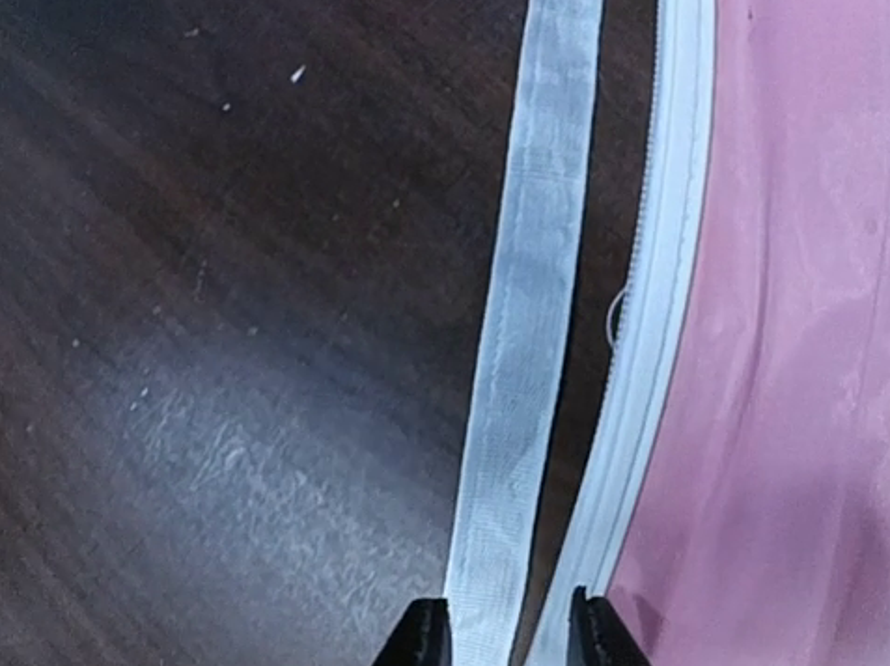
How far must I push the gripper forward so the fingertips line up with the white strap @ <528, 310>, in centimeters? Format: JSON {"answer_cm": 6.9}
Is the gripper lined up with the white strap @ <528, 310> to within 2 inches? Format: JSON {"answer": true}
